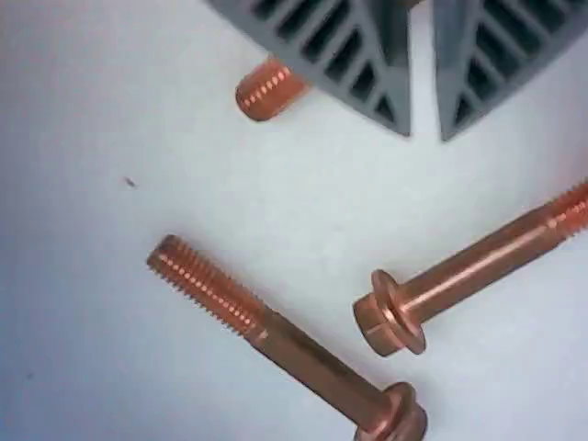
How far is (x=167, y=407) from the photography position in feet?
0.519

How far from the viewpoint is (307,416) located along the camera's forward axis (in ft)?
0.508

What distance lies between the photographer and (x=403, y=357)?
6.41 inches

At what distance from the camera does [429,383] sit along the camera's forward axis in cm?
15.9

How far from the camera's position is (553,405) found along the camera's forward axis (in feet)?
0.503

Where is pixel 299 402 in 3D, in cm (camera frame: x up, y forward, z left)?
(-6.9, 15.7, -0.2)

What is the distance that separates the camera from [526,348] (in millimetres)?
162

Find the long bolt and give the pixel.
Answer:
(275,325)

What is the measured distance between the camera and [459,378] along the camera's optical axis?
0.159 metres

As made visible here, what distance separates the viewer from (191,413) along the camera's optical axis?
0.157m
